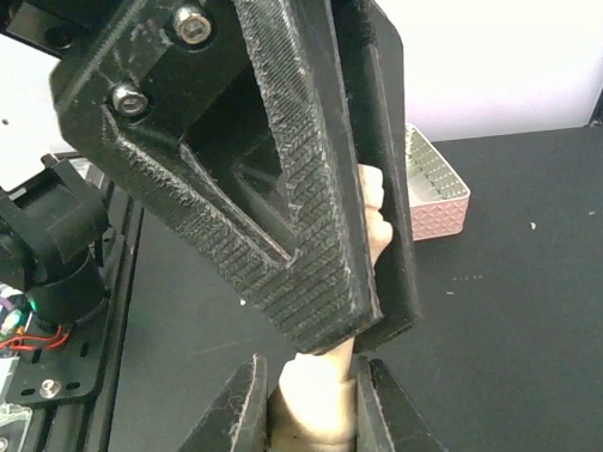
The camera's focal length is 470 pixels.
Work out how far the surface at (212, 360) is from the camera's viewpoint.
about 40.3 cm

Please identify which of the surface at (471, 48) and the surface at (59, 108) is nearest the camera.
the surface at (59, 108)

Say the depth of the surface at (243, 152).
about 11.4 cm

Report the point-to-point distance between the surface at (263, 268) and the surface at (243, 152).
about 4.0 cm

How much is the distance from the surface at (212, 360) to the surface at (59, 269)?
about 14.5 cm

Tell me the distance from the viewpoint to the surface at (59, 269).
about 36.1 cm

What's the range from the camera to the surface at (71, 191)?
about 35.9 cm

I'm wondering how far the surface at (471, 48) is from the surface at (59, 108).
about 68.8 cm

